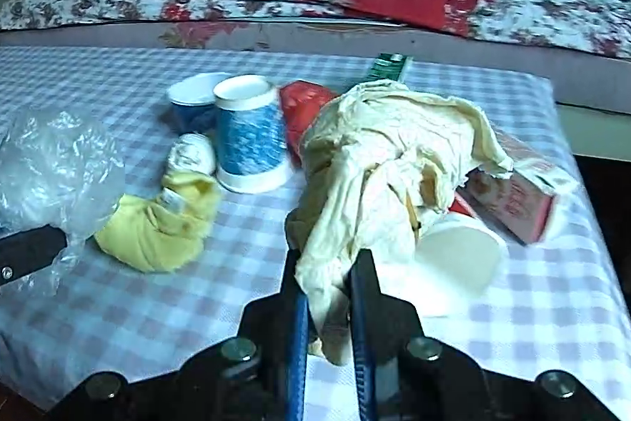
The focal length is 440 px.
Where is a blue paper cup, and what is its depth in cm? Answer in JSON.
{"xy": [248, 134], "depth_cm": 35.2}
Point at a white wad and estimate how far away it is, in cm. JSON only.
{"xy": [192, 154], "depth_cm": 35.3}
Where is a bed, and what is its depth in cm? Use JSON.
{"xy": [462, 8], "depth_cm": 64.9}
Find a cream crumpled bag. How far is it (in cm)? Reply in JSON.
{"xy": [383, 173], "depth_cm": 13.0}
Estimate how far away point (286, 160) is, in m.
0.39
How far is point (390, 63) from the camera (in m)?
0.47
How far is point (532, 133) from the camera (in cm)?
43.8
